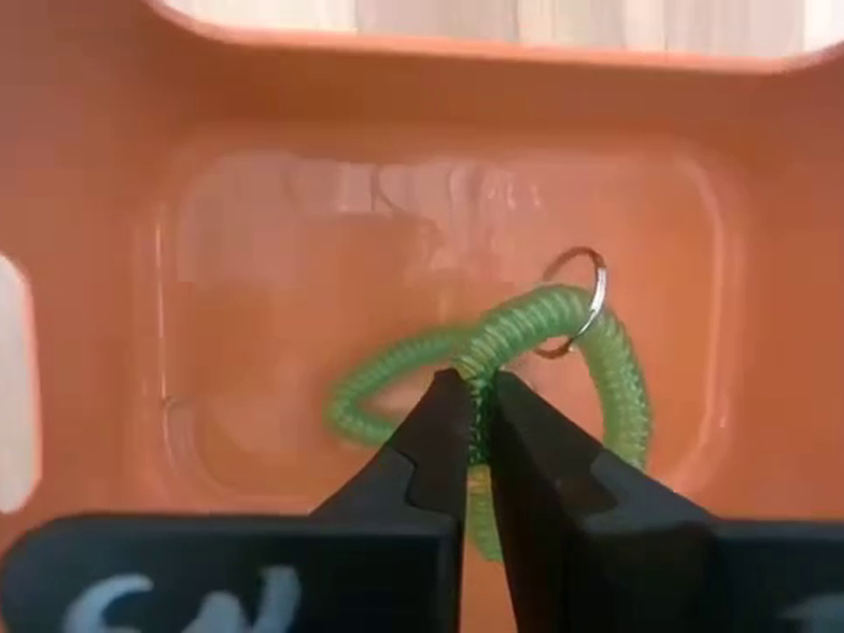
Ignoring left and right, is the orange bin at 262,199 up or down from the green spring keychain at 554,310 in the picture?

Up.

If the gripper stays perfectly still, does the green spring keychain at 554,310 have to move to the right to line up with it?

No.

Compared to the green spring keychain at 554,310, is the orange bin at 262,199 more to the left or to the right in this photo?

Left.

